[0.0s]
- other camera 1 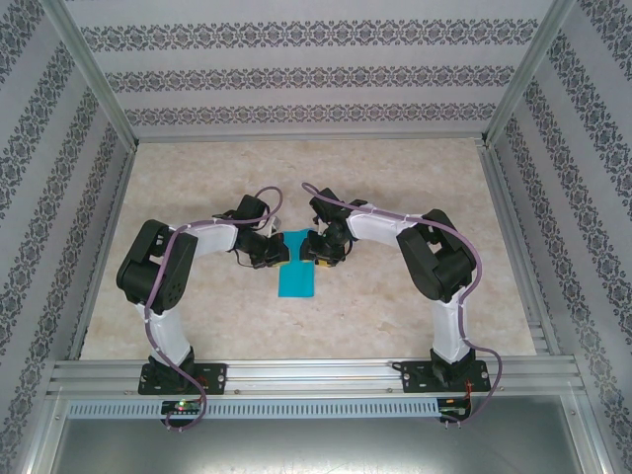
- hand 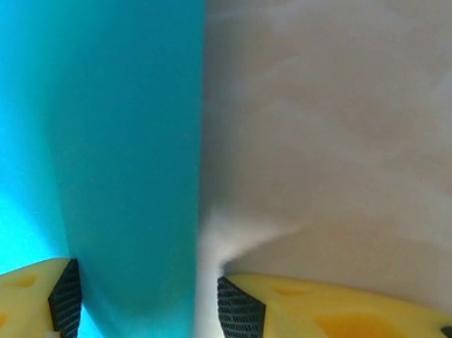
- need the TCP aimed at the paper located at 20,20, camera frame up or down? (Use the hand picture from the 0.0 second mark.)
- The answer is up.
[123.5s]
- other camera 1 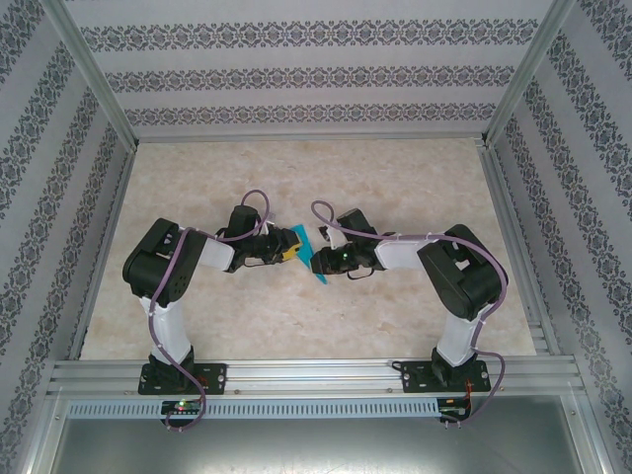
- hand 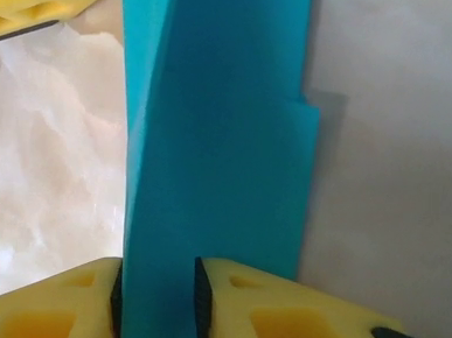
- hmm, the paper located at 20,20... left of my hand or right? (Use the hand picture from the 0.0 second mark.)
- I'm going with left.
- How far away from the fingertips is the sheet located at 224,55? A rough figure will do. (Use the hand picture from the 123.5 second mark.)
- Approximately 5 centimetres.
